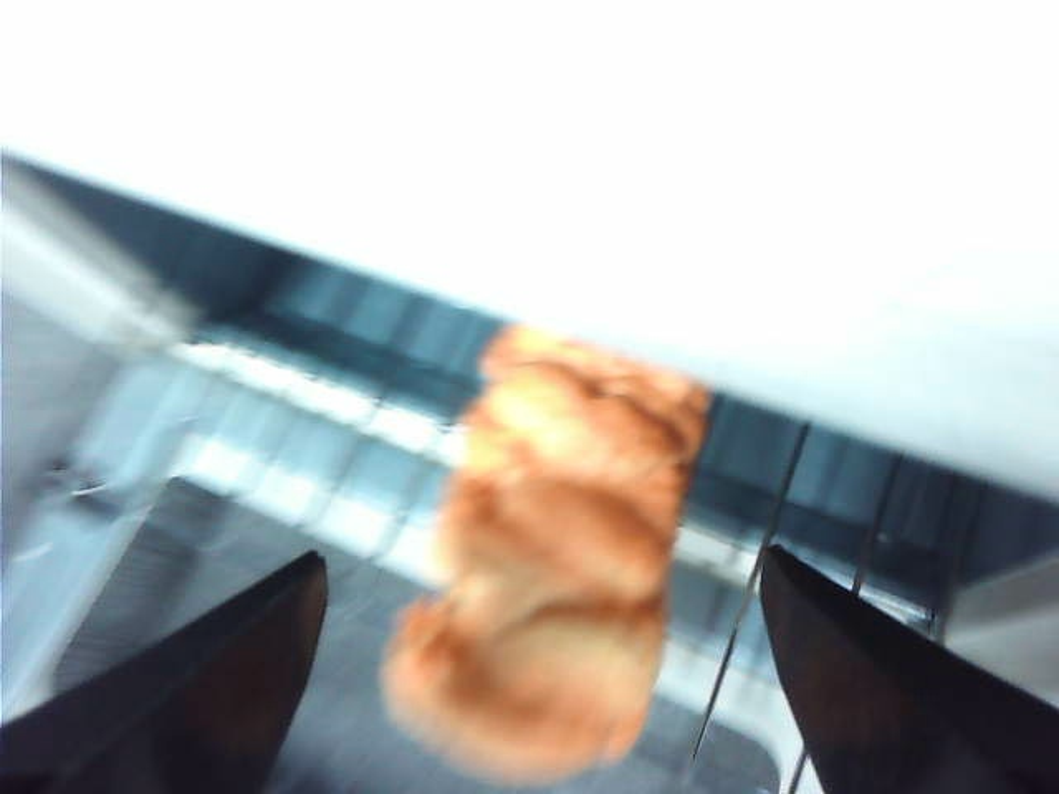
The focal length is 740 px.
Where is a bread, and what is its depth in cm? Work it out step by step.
Pixel: (563, 548)
Endpoints: (436, 528), (666, 601)
Size in pixels = √((666 - 436)² + (601 - 528)²) = 241 px
Physical size ≈ 5.0 cm
Depth = focal length · physical size / size in pixels = 740 · 5.0 / 241 = 15.4 cm
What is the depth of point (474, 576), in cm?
14.7
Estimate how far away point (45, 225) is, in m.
0.211
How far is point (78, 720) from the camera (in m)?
0.075
